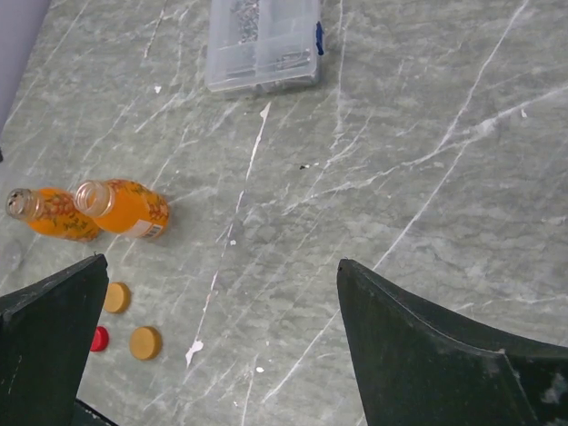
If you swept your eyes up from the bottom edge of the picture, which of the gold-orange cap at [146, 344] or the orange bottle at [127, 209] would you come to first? the gold-orange cap
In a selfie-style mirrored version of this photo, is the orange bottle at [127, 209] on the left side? no
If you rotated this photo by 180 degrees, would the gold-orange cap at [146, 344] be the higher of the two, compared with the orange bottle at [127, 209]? yes
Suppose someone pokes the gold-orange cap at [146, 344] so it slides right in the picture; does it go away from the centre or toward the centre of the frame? toward the centre
